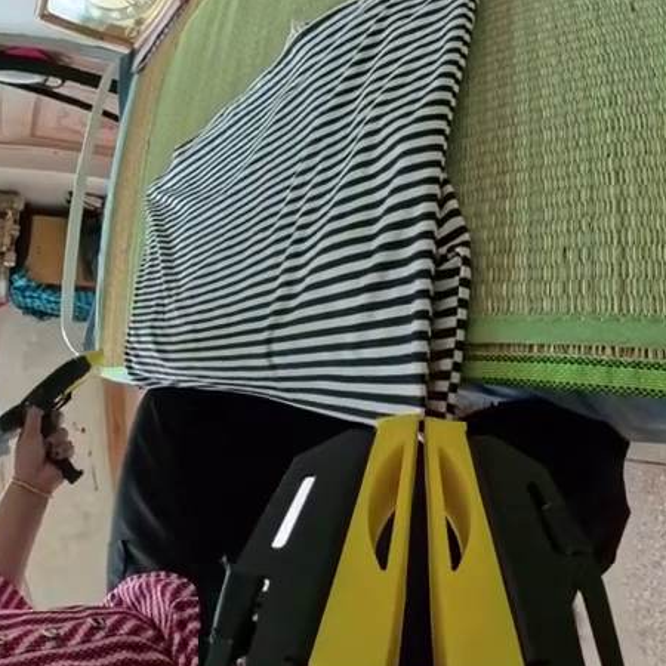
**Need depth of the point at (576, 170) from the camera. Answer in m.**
Around 0.158 metres.

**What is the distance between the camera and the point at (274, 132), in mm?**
Around 356 millimetres.

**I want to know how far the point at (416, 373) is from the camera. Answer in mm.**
Around 191 millimetres.

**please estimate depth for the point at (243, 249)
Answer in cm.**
Around 36.9 centimetres.

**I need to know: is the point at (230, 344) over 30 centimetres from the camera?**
Yes.

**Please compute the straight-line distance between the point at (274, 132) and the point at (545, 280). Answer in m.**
Around 0.286 metres.

